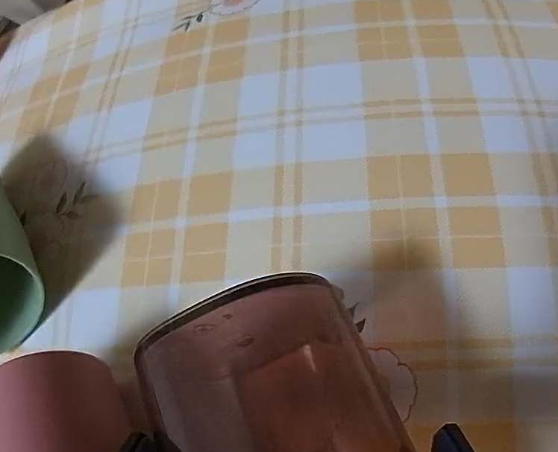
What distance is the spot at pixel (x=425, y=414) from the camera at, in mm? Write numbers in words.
one hundred thirty-five millimetres
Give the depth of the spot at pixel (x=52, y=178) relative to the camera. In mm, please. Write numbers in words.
two hundred twenty-five millimetres
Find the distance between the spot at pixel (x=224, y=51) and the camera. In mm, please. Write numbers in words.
two hundred twenty-six millimetres
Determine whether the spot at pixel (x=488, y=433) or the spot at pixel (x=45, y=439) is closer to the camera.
the spot at pixel (x=45, y=439)
